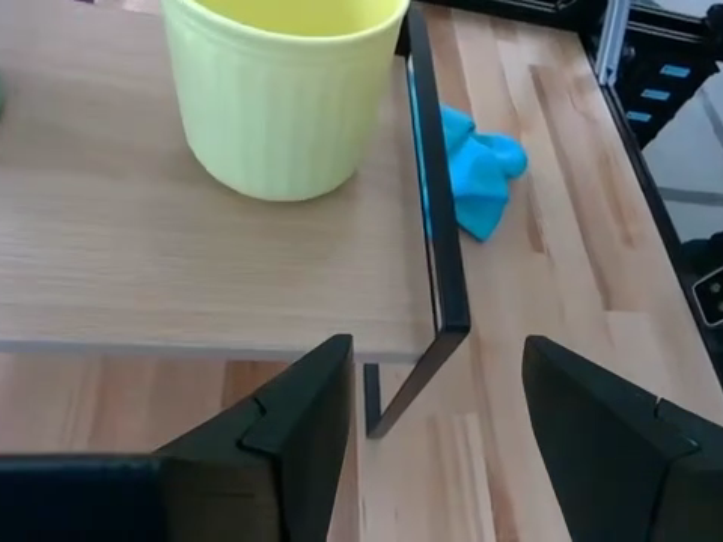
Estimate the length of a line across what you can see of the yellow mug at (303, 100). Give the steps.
Real size ≈ 7.6 cm
Endpoints: (178, 100), (378, 100)
Size in pixels = 378 − 178 = 200 px
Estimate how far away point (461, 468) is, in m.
0.329
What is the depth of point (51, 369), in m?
0.299
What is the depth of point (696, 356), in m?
0.426
